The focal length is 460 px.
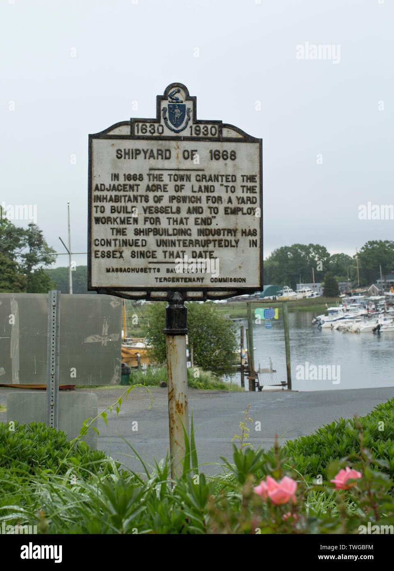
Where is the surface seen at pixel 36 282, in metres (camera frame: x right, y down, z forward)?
(-13.74, -0.30, 39.81)

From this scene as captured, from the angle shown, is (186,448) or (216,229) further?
(216,229)

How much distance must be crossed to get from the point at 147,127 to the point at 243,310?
64755mm

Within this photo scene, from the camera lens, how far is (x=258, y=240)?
15.0 ft

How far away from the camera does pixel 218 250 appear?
4488 millimetres

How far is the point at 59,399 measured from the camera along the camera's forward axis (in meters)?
4.88

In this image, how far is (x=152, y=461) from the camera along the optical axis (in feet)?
24.2

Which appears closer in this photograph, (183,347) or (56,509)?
(56,509)

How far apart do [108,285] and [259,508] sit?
3.23 metres

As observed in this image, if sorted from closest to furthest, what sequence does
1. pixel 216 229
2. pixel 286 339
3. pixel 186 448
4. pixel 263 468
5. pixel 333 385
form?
pixel 263 468
pixel 186 448
pixel 216 229
pixel 286 339
pixel 333 385

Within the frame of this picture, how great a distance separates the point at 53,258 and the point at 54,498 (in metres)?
41.5

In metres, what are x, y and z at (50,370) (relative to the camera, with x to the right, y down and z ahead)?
(-1.52, 0.88, 4.82)

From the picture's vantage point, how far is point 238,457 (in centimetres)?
199

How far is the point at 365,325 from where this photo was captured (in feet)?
222

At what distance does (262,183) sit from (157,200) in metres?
1.03

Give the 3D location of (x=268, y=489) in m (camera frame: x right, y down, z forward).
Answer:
(0.21, 0.58, 1.33)

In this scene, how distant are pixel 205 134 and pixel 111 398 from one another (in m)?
11.2

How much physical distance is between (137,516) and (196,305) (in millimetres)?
18858

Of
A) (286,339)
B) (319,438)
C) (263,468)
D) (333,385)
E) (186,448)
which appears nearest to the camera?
(263,468)

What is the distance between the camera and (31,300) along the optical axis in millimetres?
5105

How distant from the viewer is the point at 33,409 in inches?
192

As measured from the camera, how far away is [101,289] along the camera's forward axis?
4430 millimetres
